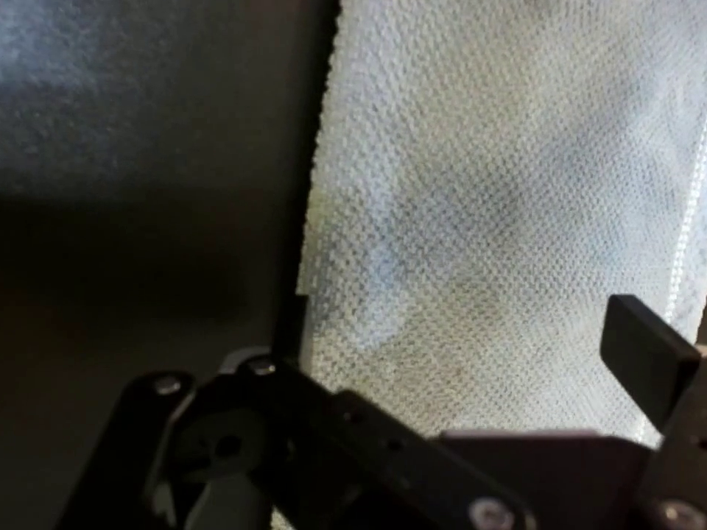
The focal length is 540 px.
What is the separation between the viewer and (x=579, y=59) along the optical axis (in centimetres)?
23.4

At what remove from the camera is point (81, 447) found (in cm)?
14.4

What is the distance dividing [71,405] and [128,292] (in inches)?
1.27

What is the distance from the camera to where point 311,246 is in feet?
0.568

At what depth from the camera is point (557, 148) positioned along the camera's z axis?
0.240m

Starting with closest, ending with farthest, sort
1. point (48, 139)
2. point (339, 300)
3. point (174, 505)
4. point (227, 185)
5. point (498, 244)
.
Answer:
point (174, 505)
point (48, 139)
point (227, 185)
point (339, 300)
point (498, 244)

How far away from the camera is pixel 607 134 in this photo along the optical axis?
26.0 cm

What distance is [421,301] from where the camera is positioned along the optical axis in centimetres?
21.0

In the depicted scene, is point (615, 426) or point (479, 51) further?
point (615, 426)

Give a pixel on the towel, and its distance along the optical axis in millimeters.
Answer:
[512, 184], 227 millimeters

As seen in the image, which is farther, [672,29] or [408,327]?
[672,29]

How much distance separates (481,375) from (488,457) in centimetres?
15.6

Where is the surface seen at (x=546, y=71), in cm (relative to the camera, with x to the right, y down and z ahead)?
(8.0, -8.0, 22.3)

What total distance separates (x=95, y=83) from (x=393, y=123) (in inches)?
3.59

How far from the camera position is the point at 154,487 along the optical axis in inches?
3.26

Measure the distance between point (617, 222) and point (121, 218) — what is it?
9.61 inches

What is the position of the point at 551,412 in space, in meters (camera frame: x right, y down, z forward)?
(0.103, 0.077, 0.280)

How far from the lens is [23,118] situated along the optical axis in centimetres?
12.3
